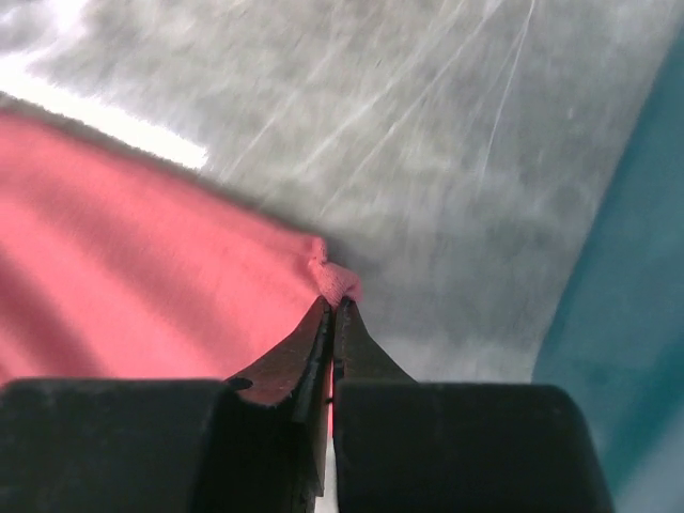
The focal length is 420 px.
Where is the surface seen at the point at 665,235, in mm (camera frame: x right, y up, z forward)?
(110, 7, 145)

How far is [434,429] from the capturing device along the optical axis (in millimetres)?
31

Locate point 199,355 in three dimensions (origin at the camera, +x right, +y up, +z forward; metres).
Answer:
(-0.063, -0.042, 0.173)

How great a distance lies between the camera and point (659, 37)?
0.117 m

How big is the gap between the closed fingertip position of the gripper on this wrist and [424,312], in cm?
3.6

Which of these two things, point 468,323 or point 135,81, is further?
point 468,323

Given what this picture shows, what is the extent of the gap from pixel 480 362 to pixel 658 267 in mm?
74

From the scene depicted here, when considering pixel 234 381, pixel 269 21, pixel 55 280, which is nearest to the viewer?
pixel 234 381

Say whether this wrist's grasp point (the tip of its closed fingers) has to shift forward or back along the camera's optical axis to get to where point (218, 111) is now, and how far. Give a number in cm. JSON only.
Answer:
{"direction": "back", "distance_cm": 2.1}

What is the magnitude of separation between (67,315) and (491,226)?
0.561 ft

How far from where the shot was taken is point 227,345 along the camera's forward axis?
17.2 centimetres

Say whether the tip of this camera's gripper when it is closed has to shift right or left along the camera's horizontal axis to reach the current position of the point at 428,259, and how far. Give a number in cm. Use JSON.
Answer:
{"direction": "right", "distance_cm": 3.3}

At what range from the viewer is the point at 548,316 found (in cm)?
16.2

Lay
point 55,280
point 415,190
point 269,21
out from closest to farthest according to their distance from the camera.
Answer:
point 269,21
point 415,190
point 55,280

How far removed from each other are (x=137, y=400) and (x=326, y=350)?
0.228 feet

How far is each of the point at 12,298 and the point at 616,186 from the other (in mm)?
230

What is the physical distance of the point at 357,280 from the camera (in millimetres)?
153

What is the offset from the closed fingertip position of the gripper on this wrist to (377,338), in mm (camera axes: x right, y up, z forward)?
(16, -15, 19)

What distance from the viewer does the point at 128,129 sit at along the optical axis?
0.431 ft

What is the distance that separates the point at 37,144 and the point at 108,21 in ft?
0.160

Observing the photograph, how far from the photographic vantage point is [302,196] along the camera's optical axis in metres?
0.141

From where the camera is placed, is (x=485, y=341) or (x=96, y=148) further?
(x=485, y=341)

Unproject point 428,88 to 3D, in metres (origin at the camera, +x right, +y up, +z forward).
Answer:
(0.023, 0.050, 0.125)

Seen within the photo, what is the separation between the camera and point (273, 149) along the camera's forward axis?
0.438 ft

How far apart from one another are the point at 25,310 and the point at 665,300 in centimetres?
25.3

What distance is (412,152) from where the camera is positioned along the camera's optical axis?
0.134 m

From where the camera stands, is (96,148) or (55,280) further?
(55,280)
